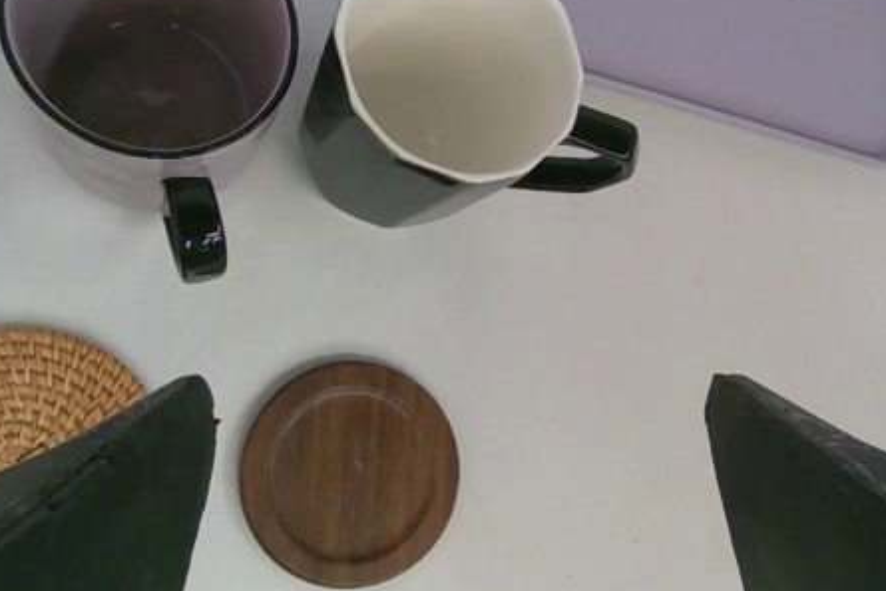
1. If the goal is to get the mauve mug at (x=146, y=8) farther from the photo's vertical midline, should I tap its left or right side?
Right.
2. Would a person facing the camera need to reach to their left to get the mauve mug?
No.
